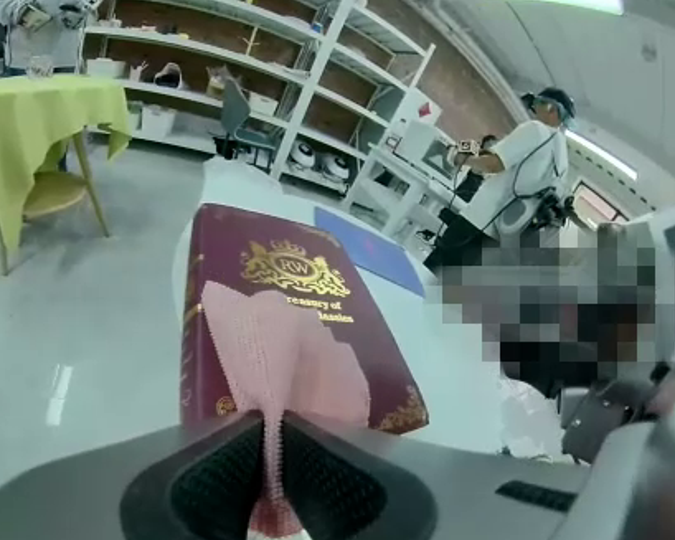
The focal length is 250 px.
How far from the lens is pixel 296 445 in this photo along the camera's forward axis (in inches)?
3.21

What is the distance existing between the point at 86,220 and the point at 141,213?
1.014ft

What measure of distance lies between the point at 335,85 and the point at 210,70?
1437mm

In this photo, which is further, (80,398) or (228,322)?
(80,398)

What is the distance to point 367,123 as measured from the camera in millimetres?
2803

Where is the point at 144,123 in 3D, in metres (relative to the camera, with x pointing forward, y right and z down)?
(1.518, -1.508, -1.291)

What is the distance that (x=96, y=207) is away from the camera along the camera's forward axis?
2.435ft

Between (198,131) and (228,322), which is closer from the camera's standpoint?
(228,322)

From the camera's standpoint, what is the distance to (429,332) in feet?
1.13

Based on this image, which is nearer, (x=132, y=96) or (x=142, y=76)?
(x=142, y=76)

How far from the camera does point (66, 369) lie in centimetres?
44.3

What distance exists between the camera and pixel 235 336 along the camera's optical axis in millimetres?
105

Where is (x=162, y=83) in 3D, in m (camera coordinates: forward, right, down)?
(1.479, -1.323, -1.615)

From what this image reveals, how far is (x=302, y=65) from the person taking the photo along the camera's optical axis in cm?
218.5

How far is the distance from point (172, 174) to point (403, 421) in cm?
211.6

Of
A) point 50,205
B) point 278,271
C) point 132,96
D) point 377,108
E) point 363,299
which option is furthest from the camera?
point 377,108

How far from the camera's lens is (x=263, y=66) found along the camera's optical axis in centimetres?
169.5

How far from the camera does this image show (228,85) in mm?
1531

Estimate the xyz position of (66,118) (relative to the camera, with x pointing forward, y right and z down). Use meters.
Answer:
(0.365, -0.684, -0.446)

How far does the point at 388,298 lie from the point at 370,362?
188 mm

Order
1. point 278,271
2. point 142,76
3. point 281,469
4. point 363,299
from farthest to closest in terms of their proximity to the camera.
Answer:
point 142,76 → point 363,299 → point 278,271 → point 281,469

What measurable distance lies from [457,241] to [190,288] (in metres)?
1.28

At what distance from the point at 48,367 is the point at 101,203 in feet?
3.33
